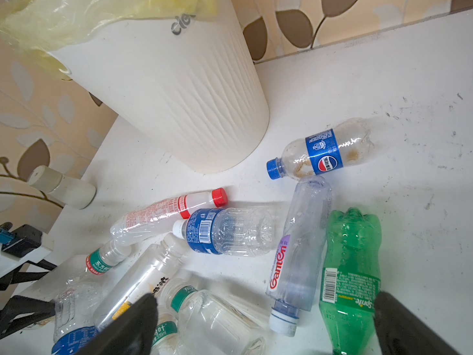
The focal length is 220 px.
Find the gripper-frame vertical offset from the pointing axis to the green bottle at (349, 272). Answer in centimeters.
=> 8.8 centimeters down.
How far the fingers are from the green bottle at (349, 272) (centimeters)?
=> ~15.5 centimeters.
